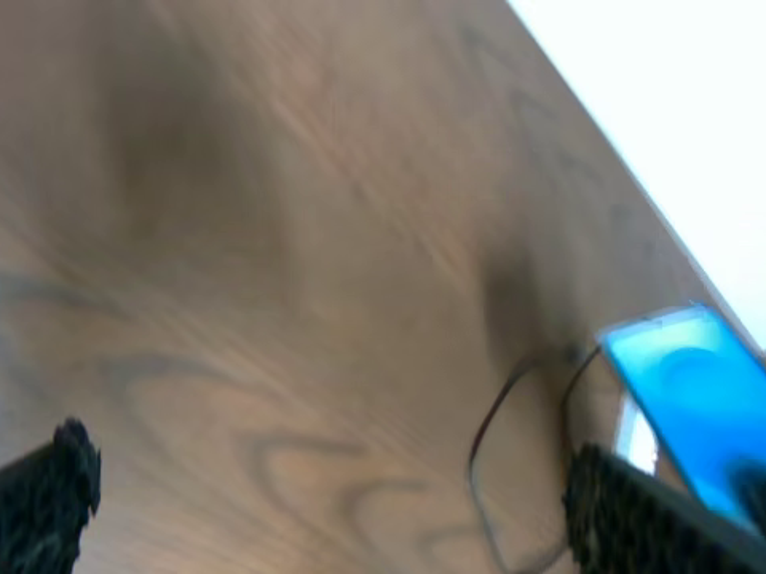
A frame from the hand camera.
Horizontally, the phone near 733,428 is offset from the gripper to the right.
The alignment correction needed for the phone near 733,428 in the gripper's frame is 8.6 inches to the right and 4.7 inches down.
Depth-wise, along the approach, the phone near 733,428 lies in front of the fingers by 5.8 inches.
